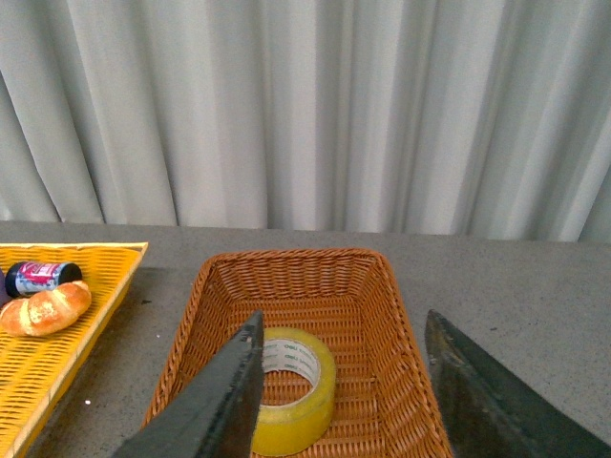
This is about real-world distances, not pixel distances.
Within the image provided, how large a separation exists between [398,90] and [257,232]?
34.5cm

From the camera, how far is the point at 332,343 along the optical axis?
1.481 feet

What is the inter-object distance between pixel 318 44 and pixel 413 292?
388 millimetres

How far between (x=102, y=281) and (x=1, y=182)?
1.129ft

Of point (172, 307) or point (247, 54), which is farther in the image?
point (247, 54)

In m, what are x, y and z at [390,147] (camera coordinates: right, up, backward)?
(0.142, 0.145, -0.638)

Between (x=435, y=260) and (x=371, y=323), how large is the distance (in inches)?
8.80

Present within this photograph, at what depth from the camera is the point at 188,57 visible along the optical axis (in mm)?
565

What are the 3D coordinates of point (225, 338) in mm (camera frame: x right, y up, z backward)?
(-98, -127, -461)

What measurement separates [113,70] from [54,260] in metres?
0.294

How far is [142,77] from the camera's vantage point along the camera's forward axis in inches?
22.95

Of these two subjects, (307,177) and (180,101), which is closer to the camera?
(180,101)

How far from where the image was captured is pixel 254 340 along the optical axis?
8.5 cm

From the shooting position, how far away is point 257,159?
650 mm

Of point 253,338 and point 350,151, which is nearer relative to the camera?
point 253,338

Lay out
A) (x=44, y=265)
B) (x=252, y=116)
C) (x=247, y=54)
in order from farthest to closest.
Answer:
(x=252, y=116)
(x=247, y=54)
(x=44, y=265)

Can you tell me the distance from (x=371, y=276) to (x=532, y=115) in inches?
14.70

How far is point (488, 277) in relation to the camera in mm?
586

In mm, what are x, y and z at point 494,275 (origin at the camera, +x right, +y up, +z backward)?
(294, -65, -591)

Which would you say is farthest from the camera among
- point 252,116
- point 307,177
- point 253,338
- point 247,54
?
point 307,177

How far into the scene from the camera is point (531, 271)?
1.967 ft

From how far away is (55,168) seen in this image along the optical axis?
658 millimetres

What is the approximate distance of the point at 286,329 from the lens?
400 mm
